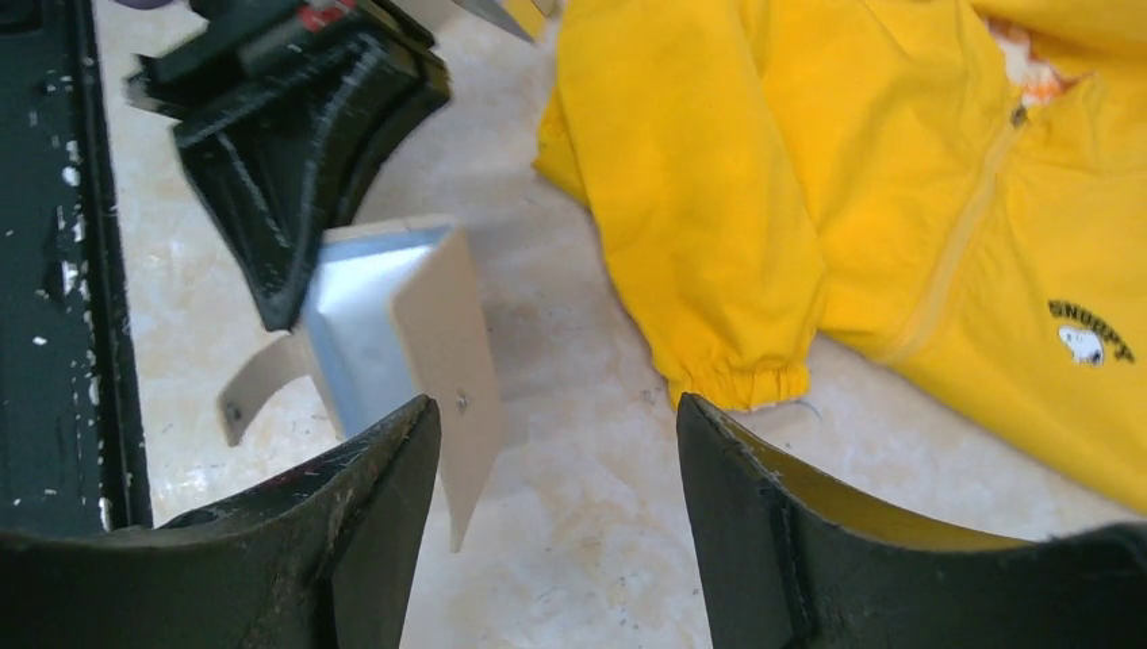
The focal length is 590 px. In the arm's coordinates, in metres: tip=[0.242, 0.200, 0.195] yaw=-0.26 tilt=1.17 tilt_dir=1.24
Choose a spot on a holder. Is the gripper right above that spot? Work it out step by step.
Holder: at (453, 340)
Spot straight below the gripper: (504, 460)
Offset right in the image: about -0.029 m
Offset up in the image: about 0.040 m
Image right, in the arm's axes = (cos(yaw), sin(yaw)) = (cos(-0.26), sin(-0.26)) = (0.966, -0.257)
Image up, in the arm's axes = (-sin(yaw), cos(yaw)) = (0.257, 0.966)
Move = offset right * image right + offset up * image up = -0.029 * (0.966, -0.257) + 0.040 * (0.257, 0.966) = (-0.018, 0.046) m
Goal = tip + move = (0.242, 0.200) + (-0.018, 0.046) = (0.224, 0.246) m
Distance to move = sqrt((-0.018)^2 + 0.046^2) = 0.049 m
Lined up (within 0.02 m)? 0.049 >= 0.02, so no
